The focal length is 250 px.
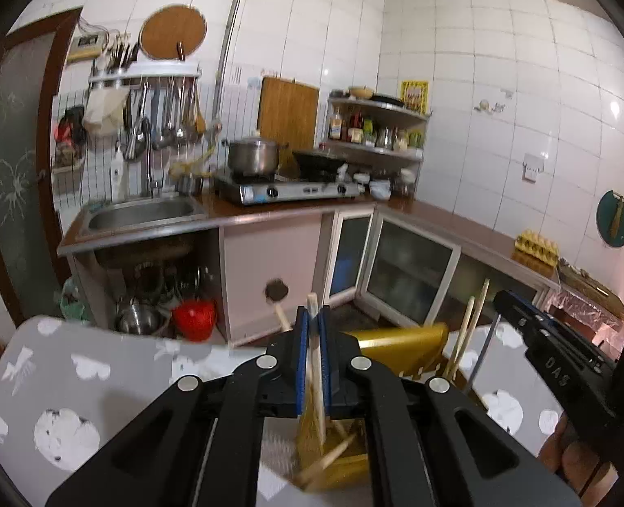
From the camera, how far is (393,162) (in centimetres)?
180.0

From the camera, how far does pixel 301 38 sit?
120.4cm

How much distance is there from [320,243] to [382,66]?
1683 mm

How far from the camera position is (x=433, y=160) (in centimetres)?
159.6

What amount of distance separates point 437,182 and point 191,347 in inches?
71.27

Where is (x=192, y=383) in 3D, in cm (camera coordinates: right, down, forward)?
(-3.8, 4.2, 6.6)

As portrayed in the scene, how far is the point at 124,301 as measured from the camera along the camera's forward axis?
1.018 metres

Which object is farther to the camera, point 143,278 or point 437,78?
point 437,78

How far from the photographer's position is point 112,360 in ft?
0.842

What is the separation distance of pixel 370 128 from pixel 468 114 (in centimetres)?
73.5

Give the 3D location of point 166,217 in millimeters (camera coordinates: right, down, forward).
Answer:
(-548, -136, 829)

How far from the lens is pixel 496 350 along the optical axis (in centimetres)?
37.5

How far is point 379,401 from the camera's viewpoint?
0.061m

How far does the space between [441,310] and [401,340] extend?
4.041ft

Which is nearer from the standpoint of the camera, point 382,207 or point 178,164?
point 178,164

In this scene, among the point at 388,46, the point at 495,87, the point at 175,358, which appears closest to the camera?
the point at 175,358

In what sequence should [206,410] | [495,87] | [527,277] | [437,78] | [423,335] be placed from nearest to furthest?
1. [206,410]
2. [423,335]
3. [527,277]
4. [495,87]
5. [437,78]

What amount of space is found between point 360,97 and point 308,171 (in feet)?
2.303

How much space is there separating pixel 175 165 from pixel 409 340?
50.67 inches

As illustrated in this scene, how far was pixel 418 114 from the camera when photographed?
1473 mm

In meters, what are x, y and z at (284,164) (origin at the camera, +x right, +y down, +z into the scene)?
(-0.165, -0.536, 1.444)

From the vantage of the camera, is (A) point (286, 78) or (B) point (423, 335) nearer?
(B) point (423, 335)

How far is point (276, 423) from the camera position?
0.246 metres
